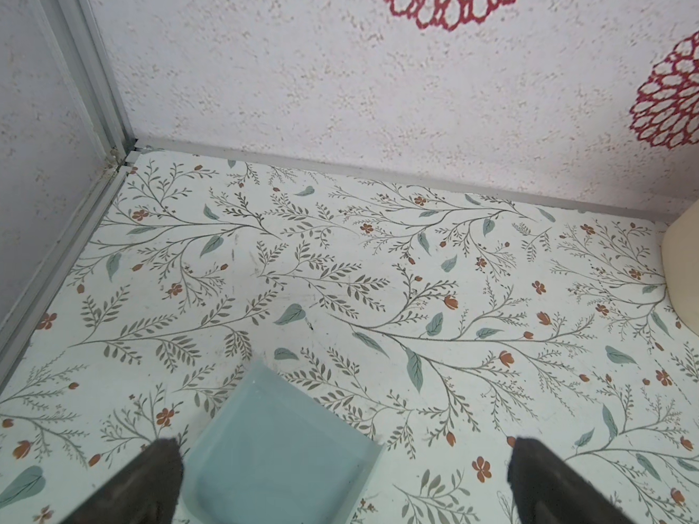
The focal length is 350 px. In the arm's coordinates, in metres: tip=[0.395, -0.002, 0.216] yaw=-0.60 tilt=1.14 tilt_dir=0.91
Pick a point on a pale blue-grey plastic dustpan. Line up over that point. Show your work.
Pale blue-grey plastic dustpan: at (277, 474)
Spot straight below the gripper: (306, 523)
Offset right in the image ≈ -0.024 m
Offset up in the image ≈ 0.028 m
Image right, in the arm's axes = (cos(yaw), sin(yaw)) = (cos(-0.60), sin(-0.60)) = (0.825, -0.565)
Image up, in the arm's axes = (-sin(yaw), cos(yaw)) = (0.565, 0.825)
Move = offset right · image right + offset up · image up = -0.024 · (0.825, -0.565) + 0.028 · (0.565, 0.825) = (-0.004, 0.037) m
Target = tip + move = (0.395, -0.002) + (-0.004, 0.037) = (0.391, 0.035) m
Length of the move = √((-0.004)² + 0.037²) = 0.037 m
Lined up to begin with (within 0.02 m)? 0.037 ≥ 0.02, so no
